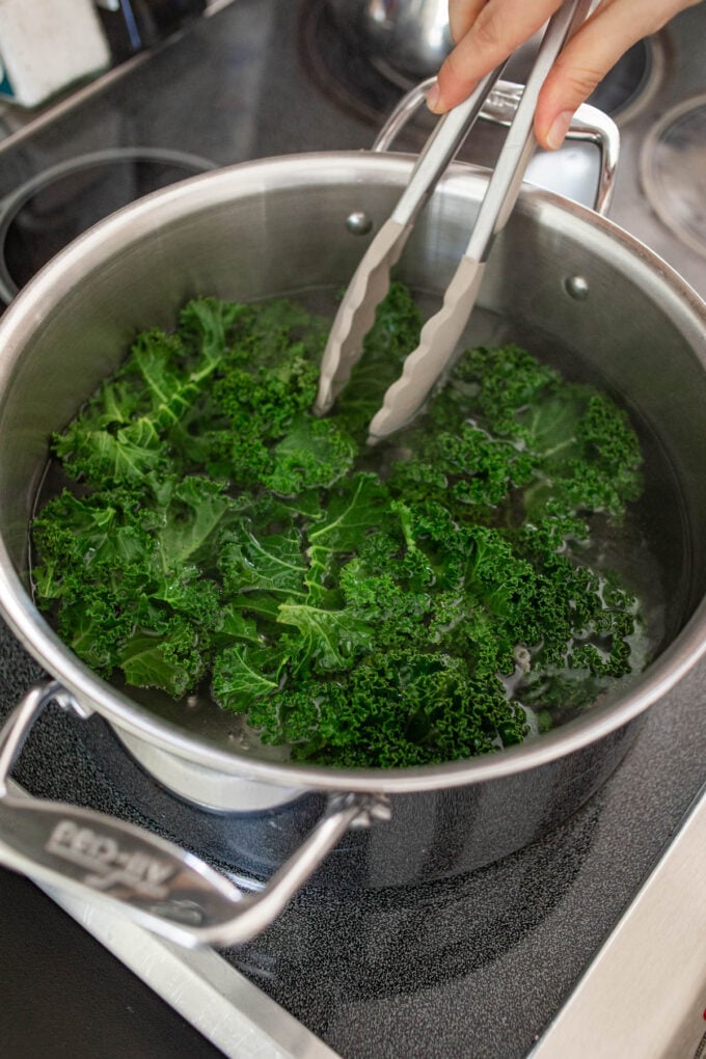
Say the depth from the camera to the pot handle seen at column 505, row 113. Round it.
67 cm
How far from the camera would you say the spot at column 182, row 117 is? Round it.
82 cm
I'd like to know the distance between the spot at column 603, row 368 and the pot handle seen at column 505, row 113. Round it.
13 cm
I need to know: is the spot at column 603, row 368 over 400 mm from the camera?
yep
